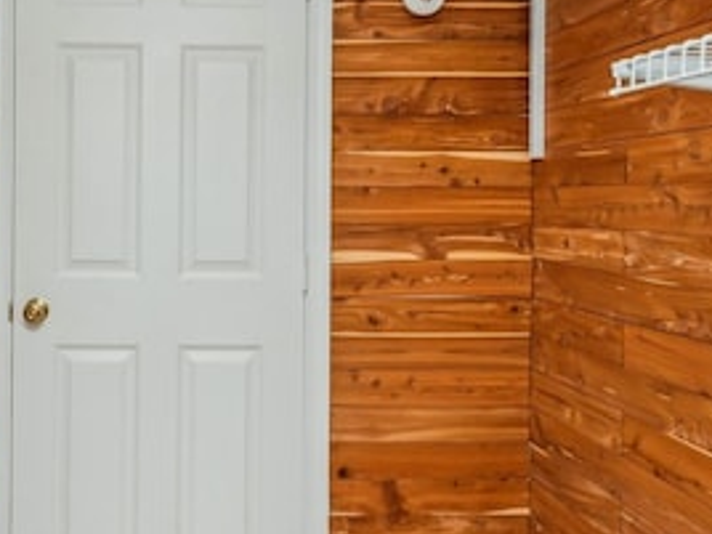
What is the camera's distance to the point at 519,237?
2.50 meters

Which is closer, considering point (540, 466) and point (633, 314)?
point (633, 314)

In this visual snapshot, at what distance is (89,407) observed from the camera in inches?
90.2

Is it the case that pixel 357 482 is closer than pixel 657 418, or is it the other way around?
pixel 657 418

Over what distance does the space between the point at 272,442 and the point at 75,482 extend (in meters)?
0.52

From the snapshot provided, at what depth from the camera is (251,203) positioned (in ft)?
7.73

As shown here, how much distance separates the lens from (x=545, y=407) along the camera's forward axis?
243 cm

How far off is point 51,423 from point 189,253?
0.57 meters

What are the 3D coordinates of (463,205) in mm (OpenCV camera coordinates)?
(267, -162, 2456)

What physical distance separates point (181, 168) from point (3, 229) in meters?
0.49

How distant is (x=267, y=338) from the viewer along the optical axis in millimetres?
2386

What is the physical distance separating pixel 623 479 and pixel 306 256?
34.6 inches

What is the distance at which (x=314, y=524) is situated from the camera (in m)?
2.41

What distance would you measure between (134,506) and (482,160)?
50.4 inches

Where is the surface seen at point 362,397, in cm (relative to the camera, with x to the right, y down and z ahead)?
(1, 34, 242)

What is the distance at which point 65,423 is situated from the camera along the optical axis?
228 centimetres

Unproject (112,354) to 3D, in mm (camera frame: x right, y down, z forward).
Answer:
(-632, 230, 2299)

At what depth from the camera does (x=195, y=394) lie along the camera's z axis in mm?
2355

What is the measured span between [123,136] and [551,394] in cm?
125

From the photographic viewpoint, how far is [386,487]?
2.45 metres
